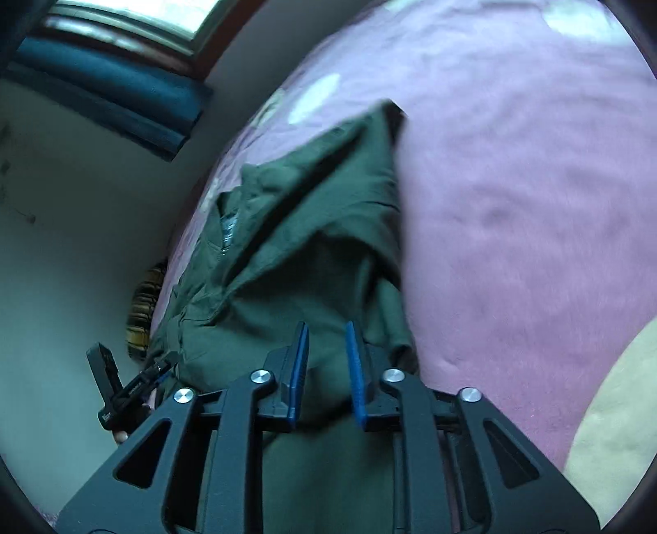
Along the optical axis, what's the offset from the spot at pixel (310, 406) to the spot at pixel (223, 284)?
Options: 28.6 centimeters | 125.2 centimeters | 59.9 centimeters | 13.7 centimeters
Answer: 13.7 centimeters
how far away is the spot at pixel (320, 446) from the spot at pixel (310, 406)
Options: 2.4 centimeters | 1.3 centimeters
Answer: 2.4 centimeters
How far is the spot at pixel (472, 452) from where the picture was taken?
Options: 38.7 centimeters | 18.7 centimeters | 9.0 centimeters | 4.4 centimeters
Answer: 4.4 centimeters
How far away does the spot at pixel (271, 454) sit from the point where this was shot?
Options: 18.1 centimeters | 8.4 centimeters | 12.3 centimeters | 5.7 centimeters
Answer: 12.3 centimeters
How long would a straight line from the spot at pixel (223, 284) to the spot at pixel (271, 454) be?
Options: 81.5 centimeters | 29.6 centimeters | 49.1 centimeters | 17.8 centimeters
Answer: 17.8 centimeters
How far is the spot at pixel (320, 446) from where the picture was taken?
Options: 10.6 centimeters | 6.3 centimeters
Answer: 10.6 centimeters
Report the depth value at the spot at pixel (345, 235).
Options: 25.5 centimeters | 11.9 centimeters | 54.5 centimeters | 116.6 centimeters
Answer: 11.9 centimeters
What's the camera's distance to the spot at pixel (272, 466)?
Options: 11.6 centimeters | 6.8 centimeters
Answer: 11.6 centimeters
